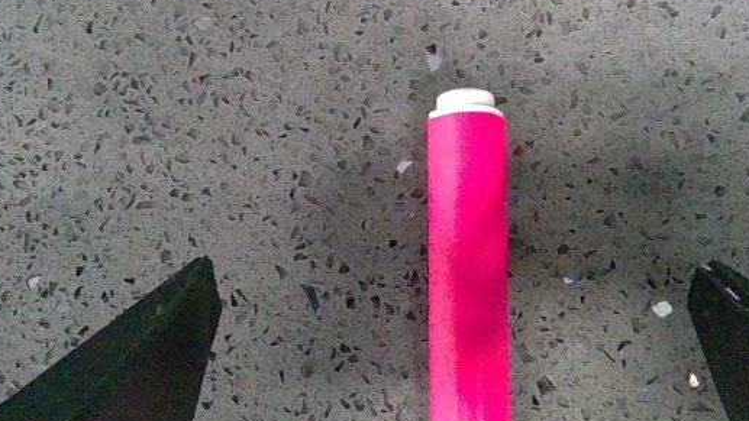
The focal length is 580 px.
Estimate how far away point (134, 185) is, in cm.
12.6
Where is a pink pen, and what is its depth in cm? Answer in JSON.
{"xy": [468, 161], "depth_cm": 10.8}
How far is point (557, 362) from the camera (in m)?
0.11
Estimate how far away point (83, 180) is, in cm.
12.8
